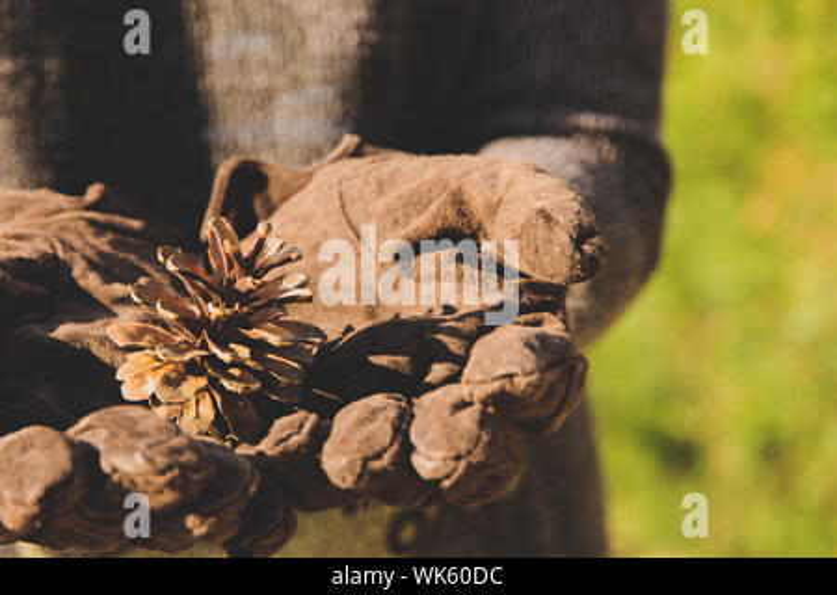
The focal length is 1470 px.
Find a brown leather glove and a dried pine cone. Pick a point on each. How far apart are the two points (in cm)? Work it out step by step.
Brown leather glove: pixel (434, 348), depth ≈ 60.2 cm
Dried pine cone: pixel (222, 337), depth ≈ 60.7 cm
Offset in the image plane ≈ 8.7 cm
Depth offset = 60.7 - 60.2 = 0.5 cm
Distance = √(offset in the image plane² + depth offset²) = √(8.7² + 0.5²) = 8.7 cm
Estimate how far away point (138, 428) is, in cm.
53.5
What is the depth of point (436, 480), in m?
0.558
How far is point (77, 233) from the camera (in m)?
0.660
